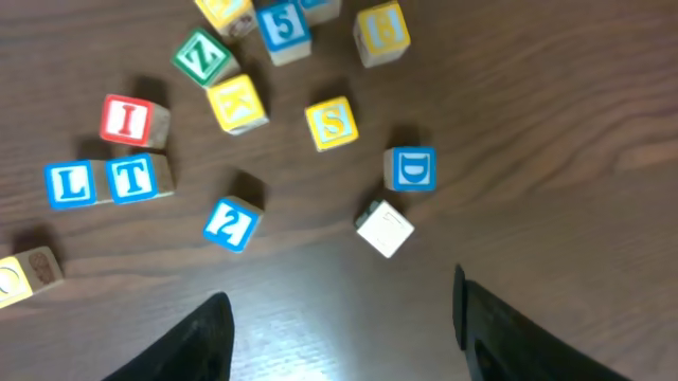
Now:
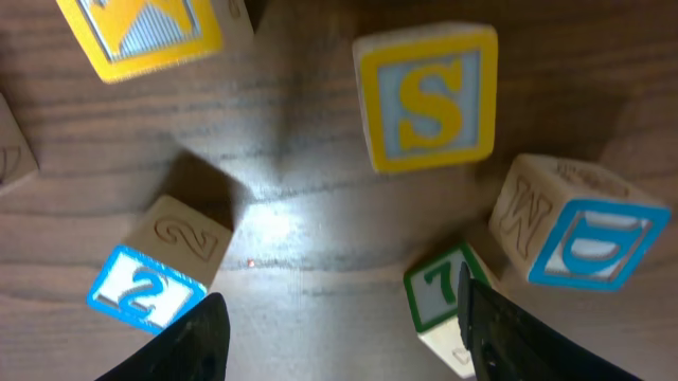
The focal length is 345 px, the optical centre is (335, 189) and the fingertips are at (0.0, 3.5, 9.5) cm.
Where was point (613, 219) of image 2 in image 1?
[416, 156]
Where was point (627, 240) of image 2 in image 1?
[426, 164]
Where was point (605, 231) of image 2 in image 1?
[415, 161]
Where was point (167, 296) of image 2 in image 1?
[239, 225]
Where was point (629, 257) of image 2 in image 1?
[431, 171]
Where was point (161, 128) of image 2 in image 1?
[231, 162]
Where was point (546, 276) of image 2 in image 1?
[401, 186]
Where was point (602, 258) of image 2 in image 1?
[420, 174]
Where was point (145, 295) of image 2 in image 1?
[229, 226]
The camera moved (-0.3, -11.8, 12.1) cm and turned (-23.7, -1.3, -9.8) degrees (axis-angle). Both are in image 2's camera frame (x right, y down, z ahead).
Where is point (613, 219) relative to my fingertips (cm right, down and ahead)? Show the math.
In image 1: (416, 156)
Lens distortion: small
With the camera's turn undone = (416, 156) rotated by (23.7, 1.3, 9.8) degrees = (454, 15)
Shift in y = 15 - 219 = -204 px
Pixels from centre = 15 - 189 = -174 px
Depth = (focal length · move down - pixels from centre · move ahead) / shift = (345 · (-11.8) - (-174) · 12.1) / (-204) = (-4071 - (-2105.4)) / (-204) = -1965.6 / (-204) = 9.6 cm
Right of the camera ≈ 7.9 cm
Down from the camera ≈ 0.9 cm
Offset = (right, down, depth) - fingertips = (7.9, 0.9, 9.6) - (0.0, 3.5, 9.5) = (7.9, -2.6, 0.1) cm
If I closed now, would that point be between the fingertips? no
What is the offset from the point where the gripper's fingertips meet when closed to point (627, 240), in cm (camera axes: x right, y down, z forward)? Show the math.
In image 1: (426, 164)
Lens distortion: small
With the camera's turn undone = (426, 164) rotated by (23.7, 1.3, 9.8) degrees = (462, 27)
Shift in y = 27 - 240 = -213 px
Pixels from centre = 27 - 189 = -162 px
Depth = (focal length · move down - pixels from centre · move ahead) / shift = (345 · (-11.8) - (-162) · 12.1) / (-213) = (-4071 - (-1960.2)) / (-213) = -2110.8 / (-213) = 9.9 cm
Right of the camera = (x - centre x) · depth / focal length = (627 - 335) · 9.9 / 345 = 8.4 cm
Down from the camera = (y - centre y) · depth / focal length = (240 - 189) · 9.9 / 345 = 1.5 cm
Offset = (right, down, depth) - fingertips = (8.4, 1.5, 9.9) - (0.0, 3.5, 9.5) = (8.4, -2.0, 0.4) cm
If I closed now, would that point be between the fingertips? no
